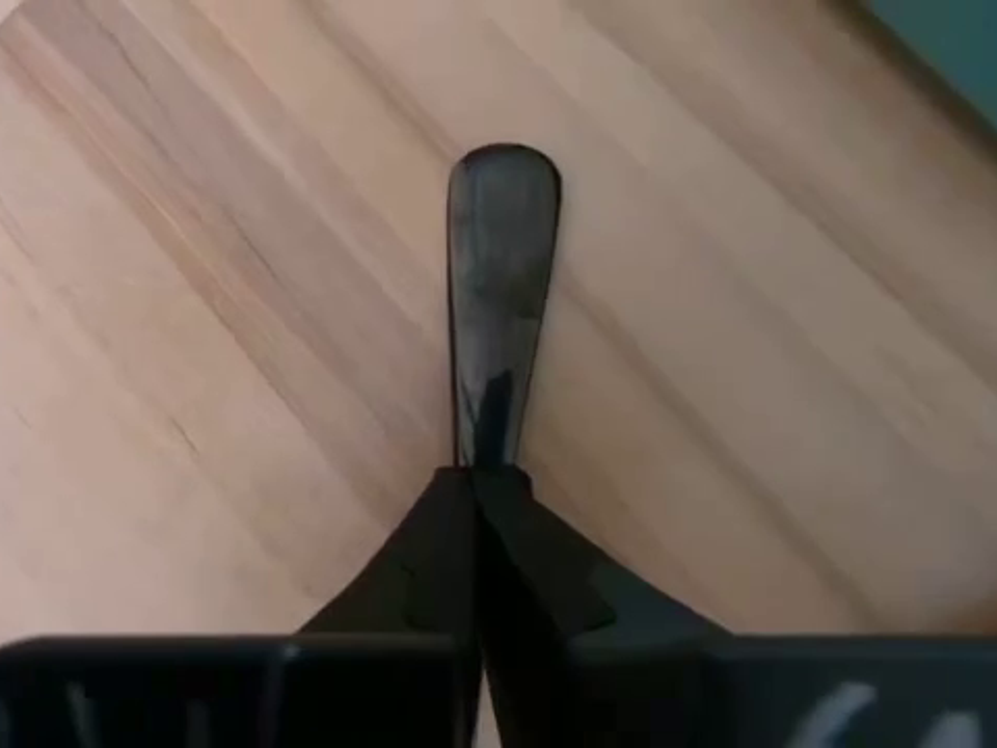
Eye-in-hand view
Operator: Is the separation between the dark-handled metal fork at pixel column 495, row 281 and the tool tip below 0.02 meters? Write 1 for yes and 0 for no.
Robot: 0
